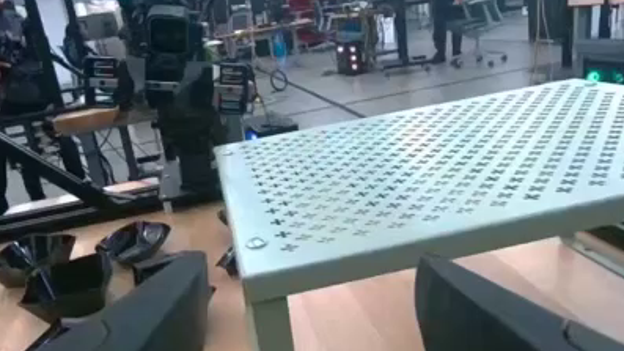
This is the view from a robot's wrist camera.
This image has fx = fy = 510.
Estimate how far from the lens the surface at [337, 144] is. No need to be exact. 14 inches
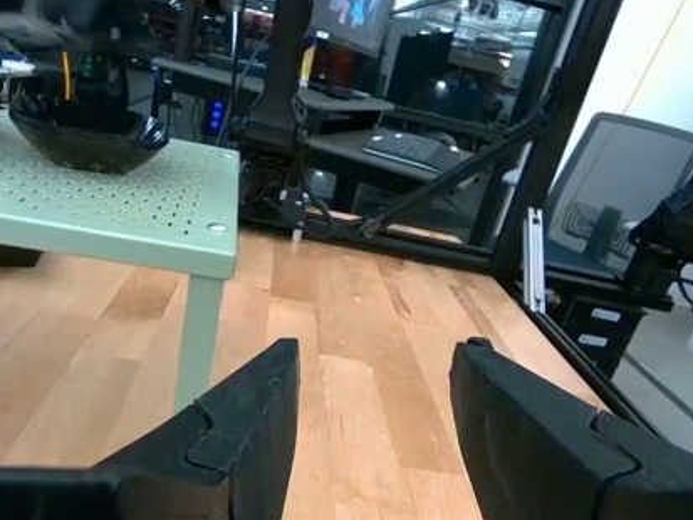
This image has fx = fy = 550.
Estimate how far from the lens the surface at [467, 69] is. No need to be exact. 81 inches
